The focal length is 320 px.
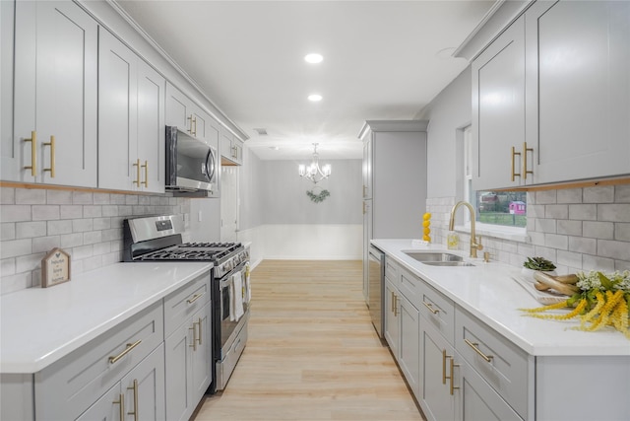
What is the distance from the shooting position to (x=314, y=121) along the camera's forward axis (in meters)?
4.48

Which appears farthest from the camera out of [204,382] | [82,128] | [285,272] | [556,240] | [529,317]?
[285,272]

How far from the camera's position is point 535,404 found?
0.94 metres

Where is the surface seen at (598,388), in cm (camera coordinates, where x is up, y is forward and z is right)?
(-53, 94, 84)

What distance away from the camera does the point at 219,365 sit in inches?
86.7

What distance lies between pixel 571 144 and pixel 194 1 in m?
2.07

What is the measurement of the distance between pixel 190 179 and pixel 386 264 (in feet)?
6.09

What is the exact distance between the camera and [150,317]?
4.65 ft

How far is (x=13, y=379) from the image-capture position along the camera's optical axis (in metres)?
0.84

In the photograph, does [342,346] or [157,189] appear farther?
[342,346]

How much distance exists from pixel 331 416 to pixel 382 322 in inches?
47.4

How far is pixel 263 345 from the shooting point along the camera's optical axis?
301cm

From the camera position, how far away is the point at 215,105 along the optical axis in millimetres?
3324

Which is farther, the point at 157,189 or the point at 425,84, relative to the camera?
the point at 425,84

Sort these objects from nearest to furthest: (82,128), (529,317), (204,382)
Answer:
1. (529,317)
2. (82,128)
3. (204,382)

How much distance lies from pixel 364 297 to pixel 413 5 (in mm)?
3442

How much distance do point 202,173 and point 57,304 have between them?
4.92ft

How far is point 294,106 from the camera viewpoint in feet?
12.5

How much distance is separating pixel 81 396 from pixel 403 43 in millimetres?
2675

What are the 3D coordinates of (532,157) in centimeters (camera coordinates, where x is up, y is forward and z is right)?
(24, 143, 98)

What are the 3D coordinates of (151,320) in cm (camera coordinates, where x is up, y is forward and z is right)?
(-50, 143, -74)

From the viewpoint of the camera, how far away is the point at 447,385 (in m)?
1.53

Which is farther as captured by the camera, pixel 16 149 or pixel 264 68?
pixel 264 68
